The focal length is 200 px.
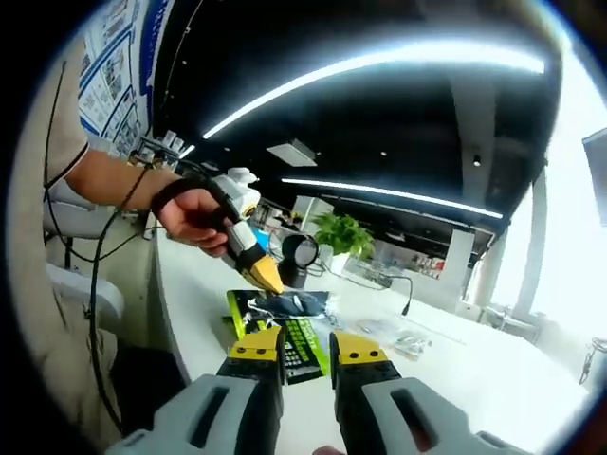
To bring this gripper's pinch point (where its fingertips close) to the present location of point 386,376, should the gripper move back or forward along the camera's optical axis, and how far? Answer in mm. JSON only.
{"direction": "back", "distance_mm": 67}

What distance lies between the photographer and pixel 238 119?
356.7 cm

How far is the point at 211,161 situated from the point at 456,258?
24.248 ft

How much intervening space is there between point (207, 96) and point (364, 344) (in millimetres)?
4452

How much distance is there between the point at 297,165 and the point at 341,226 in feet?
13.13

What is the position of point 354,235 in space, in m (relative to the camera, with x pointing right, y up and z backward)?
(0.200, -0.010, -1.009)

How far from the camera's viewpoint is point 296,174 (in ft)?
17.37

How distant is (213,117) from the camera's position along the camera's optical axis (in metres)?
3.57

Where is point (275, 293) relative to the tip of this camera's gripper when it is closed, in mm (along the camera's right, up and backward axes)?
(-59, -17, -104)

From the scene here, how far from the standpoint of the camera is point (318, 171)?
15.818 ft

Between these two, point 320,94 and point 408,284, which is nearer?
point 408,284

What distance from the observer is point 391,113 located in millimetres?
2199

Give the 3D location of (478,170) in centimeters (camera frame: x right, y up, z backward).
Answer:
(254.6, 98.9, -223.8)

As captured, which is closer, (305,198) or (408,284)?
(408,284)

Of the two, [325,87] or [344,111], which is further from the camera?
[344,111]

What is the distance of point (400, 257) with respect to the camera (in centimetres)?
487.1

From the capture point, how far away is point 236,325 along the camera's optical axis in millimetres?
176

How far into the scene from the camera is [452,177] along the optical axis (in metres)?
2.82

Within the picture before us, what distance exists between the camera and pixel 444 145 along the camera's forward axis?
225.9 cm

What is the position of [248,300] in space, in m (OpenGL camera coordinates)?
(-0.072, -0.074, -0.204)

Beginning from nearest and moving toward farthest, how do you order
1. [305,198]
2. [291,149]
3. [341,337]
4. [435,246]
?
1. [341,337]
2. [291,149]
3. [435,246]
4. [305,198]

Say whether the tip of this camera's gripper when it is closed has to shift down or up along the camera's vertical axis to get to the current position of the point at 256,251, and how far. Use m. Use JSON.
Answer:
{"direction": "up", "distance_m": 0.034}

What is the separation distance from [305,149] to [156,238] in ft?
13.16

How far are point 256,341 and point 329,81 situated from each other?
111.25 inches

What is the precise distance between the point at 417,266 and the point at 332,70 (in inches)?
185.34

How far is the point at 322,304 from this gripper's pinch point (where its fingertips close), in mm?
135

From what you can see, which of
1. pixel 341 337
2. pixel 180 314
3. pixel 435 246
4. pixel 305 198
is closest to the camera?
pixel 341 337
